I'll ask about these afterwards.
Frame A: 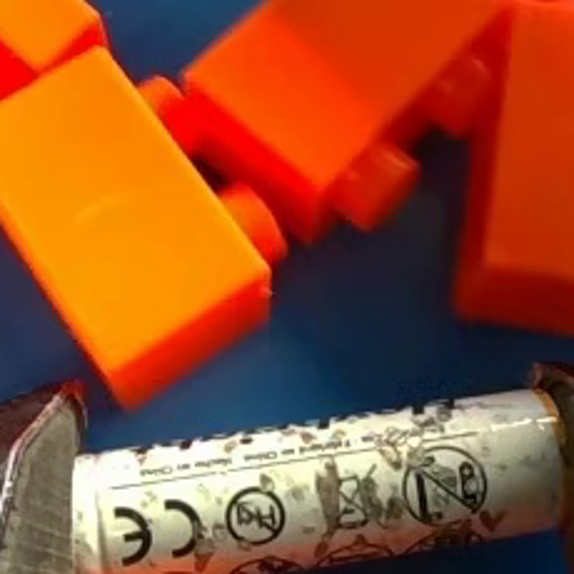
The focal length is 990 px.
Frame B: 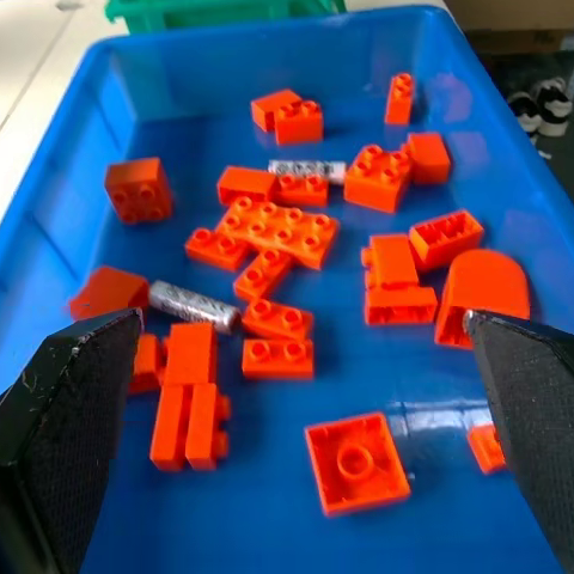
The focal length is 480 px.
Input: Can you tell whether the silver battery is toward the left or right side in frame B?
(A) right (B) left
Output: B
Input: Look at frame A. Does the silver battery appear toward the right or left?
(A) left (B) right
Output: B
